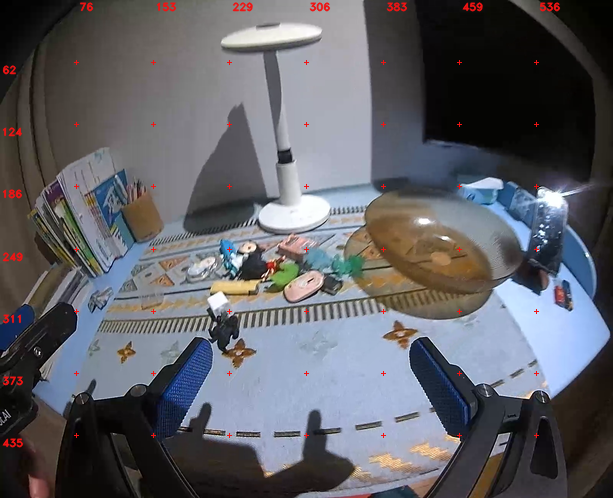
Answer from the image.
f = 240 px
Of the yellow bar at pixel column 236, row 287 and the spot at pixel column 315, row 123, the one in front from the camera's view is the yellow bar at pixel column 236, row 287.
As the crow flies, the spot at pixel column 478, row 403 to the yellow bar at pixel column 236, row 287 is 33.6cm.
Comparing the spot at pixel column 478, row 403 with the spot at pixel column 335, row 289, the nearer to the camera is the spot at pixel column 478, row 403.
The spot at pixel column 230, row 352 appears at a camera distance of 27.1cm.
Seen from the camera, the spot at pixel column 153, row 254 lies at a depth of 47.6cm.
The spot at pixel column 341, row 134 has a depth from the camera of 48.3cm.
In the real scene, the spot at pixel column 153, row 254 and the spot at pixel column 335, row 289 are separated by 43.7cm, point to point.
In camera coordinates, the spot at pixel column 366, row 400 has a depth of 21.1cm.
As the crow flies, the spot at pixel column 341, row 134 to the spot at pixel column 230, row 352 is 50.6cm.
